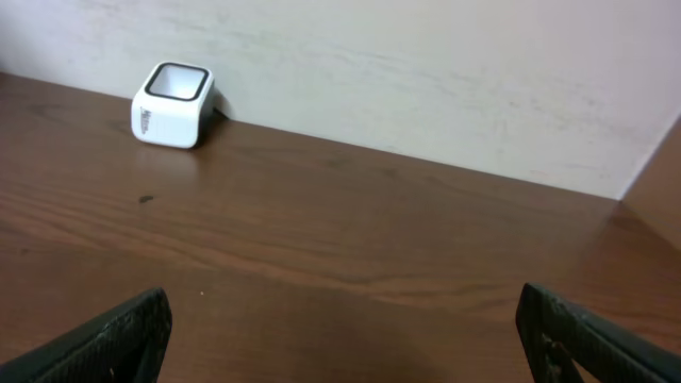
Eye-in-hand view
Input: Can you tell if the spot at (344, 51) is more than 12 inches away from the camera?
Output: Yep
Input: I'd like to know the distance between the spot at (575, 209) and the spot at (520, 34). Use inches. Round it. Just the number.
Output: 12
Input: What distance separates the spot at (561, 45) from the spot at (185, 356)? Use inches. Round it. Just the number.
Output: 25
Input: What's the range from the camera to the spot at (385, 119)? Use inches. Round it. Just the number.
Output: 23
